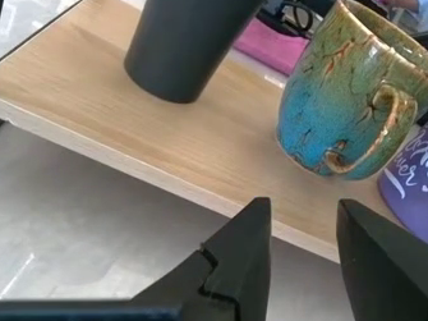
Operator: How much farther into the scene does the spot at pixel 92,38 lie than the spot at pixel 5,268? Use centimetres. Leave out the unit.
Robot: 6.8
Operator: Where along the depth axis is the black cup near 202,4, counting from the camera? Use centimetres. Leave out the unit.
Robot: 23.8
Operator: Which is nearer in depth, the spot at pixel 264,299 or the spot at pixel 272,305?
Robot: spot at pixel 264,299
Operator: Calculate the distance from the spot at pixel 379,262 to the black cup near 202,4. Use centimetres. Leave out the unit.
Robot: 20.0
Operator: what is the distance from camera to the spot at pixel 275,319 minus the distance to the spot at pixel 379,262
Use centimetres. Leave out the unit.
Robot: 18.3
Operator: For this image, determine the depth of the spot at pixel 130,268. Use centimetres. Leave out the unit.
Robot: 24.0
